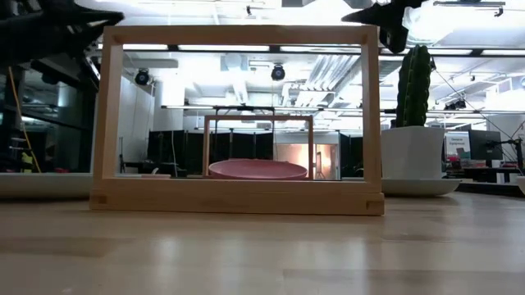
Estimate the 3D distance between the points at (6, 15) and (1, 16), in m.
0.011
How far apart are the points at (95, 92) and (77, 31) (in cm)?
10.9
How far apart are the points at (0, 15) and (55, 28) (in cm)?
9.4
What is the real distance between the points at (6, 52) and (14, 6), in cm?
8.4
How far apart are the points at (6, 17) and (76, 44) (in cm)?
12.5
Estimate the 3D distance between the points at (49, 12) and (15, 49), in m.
0.070
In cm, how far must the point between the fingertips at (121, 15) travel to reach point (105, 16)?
2.2
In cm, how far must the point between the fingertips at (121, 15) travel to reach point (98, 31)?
3.9
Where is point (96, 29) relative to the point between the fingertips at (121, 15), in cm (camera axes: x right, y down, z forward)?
-3.0, 2.4, -1.1
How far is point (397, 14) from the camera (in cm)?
40.5
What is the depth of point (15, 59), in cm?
37.5
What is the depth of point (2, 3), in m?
0.376
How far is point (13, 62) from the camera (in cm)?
38.2
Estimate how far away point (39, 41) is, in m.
0.360
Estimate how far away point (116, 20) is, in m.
0.376
